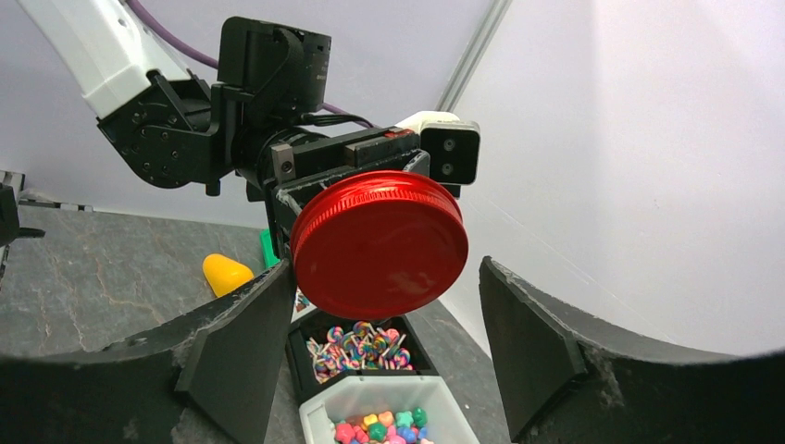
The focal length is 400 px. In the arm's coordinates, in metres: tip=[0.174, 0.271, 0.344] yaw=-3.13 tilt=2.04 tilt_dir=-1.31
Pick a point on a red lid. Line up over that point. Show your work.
Red lid: pixel (380, 242)
Spot straight below the gripper: (380, 278)
Offset right in the picture ≈ -0.008 m
Offset up in the picture ≈ -0.010 m, ignoring height (the point only appears above the landing spot because of the viewpoint)
Picture right, in the arm's axes = (cos(yaw), sin(yaw)) = (cos(-3.13), sin(-3.13)) = (-1.000, -0.012)
Picture up, in the arm's axes = (-sin(yaw), cos(yaw)) = (0.012, -1.000)
Move = offset right × picture right + offset up × picture up = -0.008 × (-1.000, -0.012) + (-0.010) × (0.012, -1.000) = (0.008, 0.010) m
New position = tip + move = (0.174, 0.271) + (0.008, 0.010) = (0.182, 0.281) m
Distance to move = √(0.008² + 0.010²) = 0.013 m
Lined up before moving (within 0.02 m)? 0.013 < 0.02, so yes
